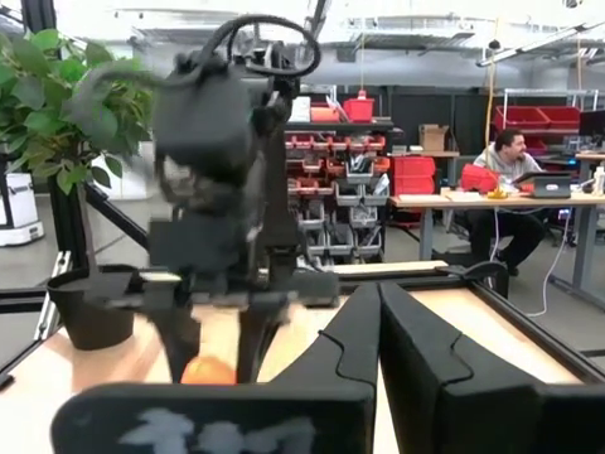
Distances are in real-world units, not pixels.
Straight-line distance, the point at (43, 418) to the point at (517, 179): 2.54 meters.
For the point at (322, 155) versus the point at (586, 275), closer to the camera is the point at (322, 155).
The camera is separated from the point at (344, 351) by 0.06 meters.
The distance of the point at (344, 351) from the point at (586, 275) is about 3.15 meters.
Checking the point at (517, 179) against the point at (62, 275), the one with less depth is the point at (62, 275).
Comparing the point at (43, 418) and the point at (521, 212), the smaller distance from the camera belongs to the point at (43, 418).
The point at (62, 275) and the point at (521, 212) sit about 2.60 meters from each other.
